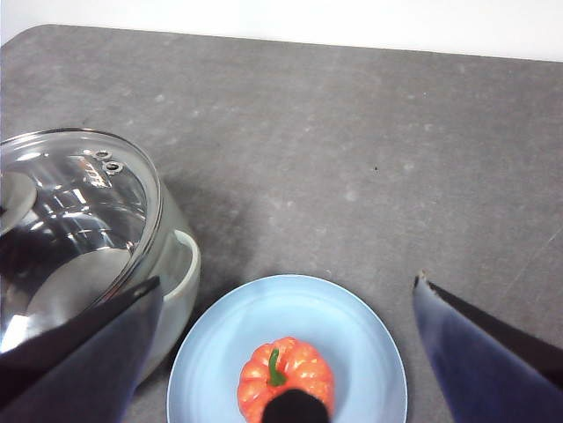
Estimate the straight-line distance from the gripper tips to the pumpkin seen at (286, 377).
around 0.201 m
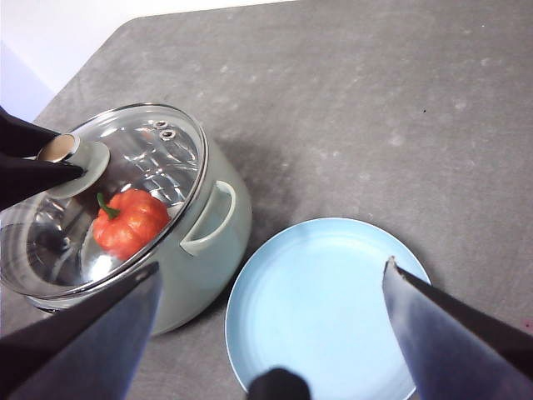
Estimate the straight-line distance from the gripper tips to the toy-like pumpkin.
around 0.290 m
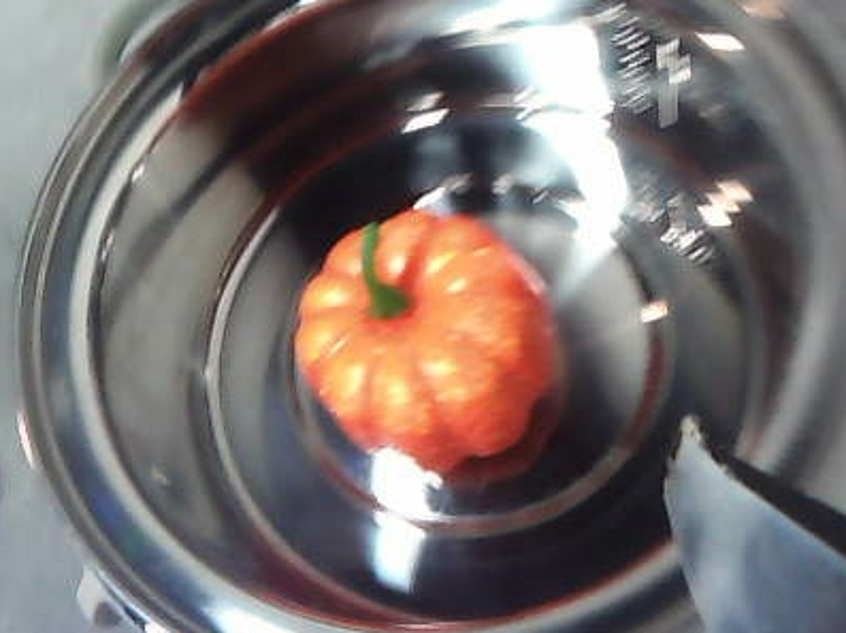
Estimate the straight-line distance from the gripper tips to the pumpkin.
around 0.142 m
